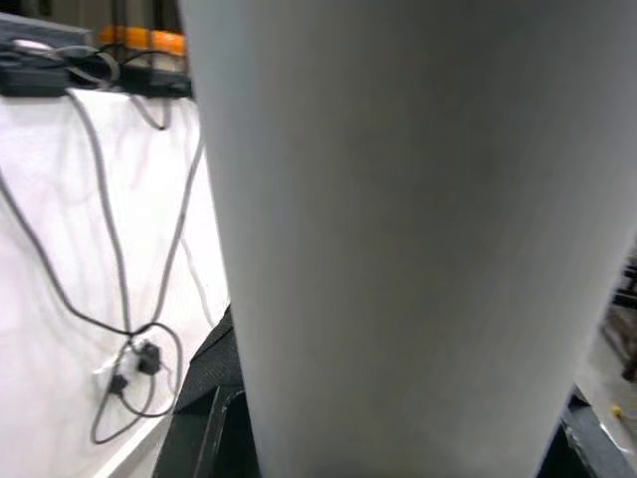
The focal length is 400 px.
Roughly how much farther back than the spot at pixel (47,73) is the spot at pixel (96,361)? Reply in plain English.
The spot at pixel (96,361) is farther from the camera than the spot at pixel (47,73) by 8.9 inches.
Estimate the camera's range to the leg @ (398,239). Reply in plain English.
The leg @ (398,239) sits 2.2 inches from the camera.
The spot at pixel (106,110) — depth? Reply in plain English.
Looking through the camera, the spot at pixel (106,110) is about 23.6 inches away.
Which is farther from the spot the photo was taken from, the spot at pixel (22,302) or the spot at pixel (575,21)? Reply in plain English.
Between the spot at pixel (22,302) and the spot at pixel (575,21), the object deeper in the scene is the spot at pixel (22,302).
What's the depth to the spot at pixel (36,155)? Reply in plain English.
The spot at pixel (36,155) appears at a camera distance of 20.4 inches.
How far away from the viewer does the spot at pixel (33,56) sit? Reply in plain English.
The distance from the camera to the spot at pixel (33,56) is 19.8 inches.
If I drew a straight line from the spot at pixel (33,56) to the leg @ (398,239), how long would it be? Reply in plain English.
Between the spot at pixel (33,56) and the leg @ (398,239), the distance is 24.2 inches.
